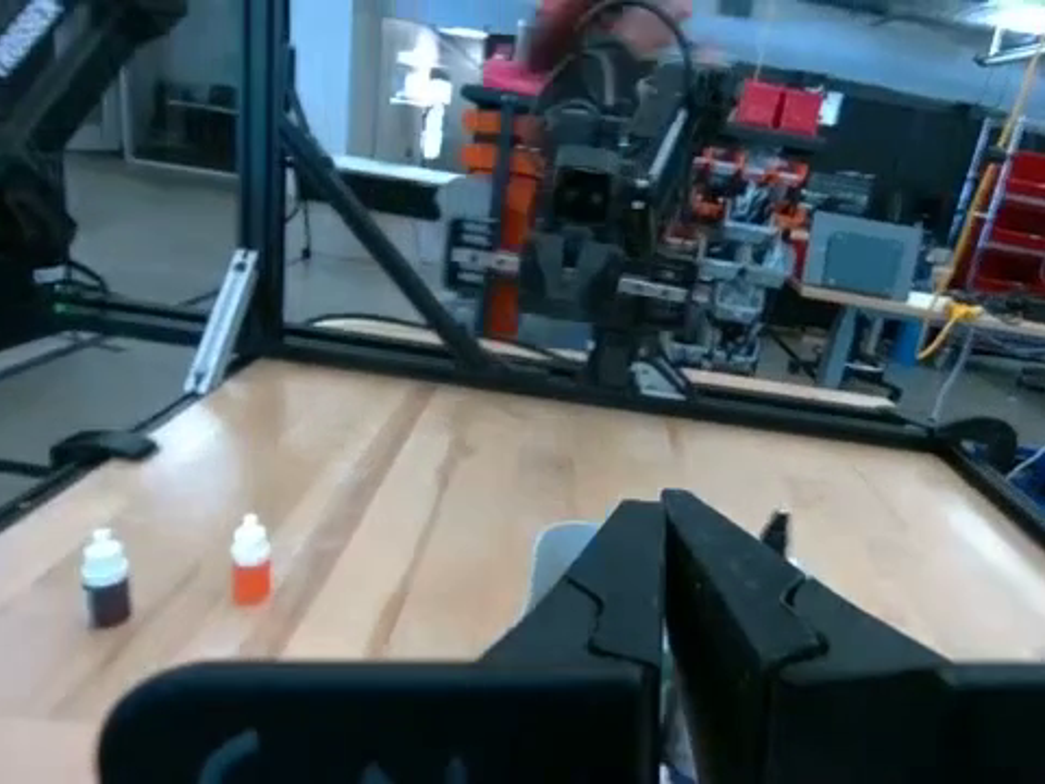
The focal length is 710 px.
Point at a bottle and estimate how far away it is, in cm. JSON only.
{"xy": [251, 584], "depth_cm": 37.2}
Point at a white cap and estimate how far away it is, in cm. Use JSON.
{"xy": [105, 562], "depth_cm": 33.2}
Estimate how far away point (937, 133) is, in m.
4.239
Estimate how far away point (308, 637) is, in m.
0.357
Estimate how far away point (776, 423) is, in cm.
74.1
